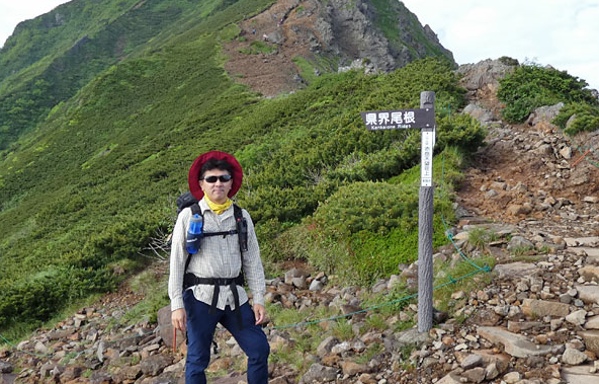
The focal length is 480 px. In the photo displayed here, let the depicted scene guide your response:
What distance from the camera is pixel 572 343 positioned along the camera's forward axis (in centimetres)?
481

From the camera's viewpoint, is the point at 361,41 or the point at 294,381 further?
the point at 361,41

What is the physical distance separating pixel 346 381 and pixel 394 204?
3.77 metres

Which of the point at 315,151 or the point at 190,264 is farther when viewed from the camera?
the point at 315,151

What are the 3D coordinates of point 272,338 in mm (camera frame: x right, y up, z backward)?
(-371, -1969, -6691)

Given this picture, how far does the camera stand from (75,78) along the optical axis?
2193 inches

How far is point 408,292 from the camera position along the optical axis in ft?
21.7

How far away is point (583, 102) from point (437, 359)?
9959 millimetres

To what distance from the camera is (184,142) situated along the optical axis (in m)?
25.0

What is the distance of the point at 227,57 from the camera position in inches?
1552

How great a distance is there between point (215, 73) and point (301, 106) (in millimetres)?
16353

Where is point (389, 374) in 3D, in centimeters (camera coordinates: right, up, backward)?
(91, -186, -514)

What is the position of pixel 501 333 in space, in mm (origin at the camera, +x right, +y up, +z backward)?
(2072, -1445, -5162)

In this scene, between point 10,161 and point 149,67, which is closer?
point 10,161

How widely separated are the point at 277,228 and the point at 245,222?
5.38 m

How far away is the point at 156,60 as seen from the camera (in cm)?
4270

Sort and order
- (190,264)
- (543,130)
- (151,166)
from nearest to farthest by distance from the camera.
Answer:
(190,264) → (543,130) → (151,166)

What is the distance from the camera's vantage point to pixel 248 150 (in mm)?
17792

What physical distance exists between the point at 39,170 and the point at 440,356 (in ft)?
104

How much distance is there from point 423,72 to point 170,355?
13932 mm

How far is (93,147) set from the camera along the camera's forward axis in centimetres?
3230

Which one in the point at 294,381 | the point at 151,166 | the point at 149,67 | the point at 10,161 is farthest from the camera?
the point at 149,67

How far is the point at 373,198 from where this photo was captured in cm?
866
